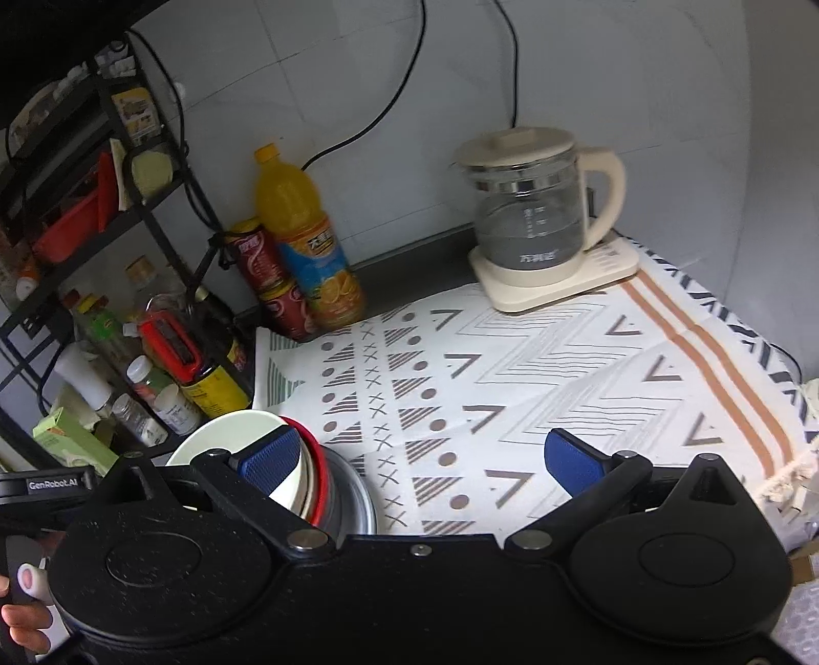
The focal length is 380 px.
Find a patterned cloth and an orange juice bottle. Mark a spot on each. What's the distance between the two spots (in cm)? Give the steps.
Patterned cloth: pixel (442, 396), depth ≈ 41.8 cm
Orange juice bottle: pixel (288, 204), depth ≈ 42.8 cm
Gap in the image plane ≈ 29.3 cm
Depth gap = 42.8 − 41.8 = 1.0 cm
Distance = √(gap in the image plane² + depth gap²) = √(29.3² + 1.0²) = 29.3 cm
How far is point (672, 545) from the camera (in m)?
0.047
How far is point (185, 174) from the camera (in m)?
0.410
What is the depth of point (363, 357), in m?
0.500
